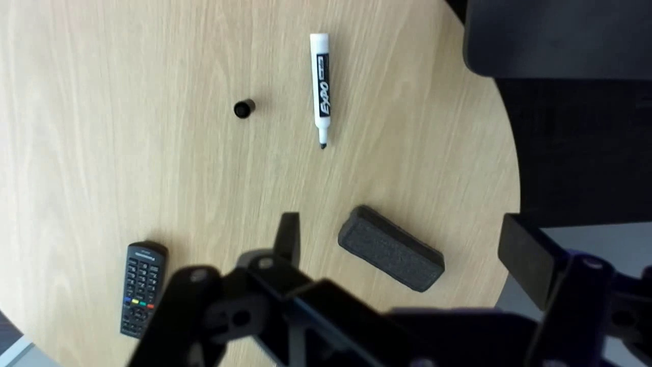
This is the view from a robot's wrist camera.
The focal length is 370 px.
Does the camera see the spot at pixel x=65, y=245 at a greater distance than the spot at pixel x=499, y=44? (yes/no) Yes.
Kindly provide the distance between the spot at pixel x=77, y=213 and the spot at pixel x=65, y=245. ~6.2 cm.
Is the spot at pixel x=206, y=167 less than 20 cm out from the lens? (yes/no) No.
How far is the spot at pixel x=262, y=160 from where the picture was taken? ~44.4 cm.
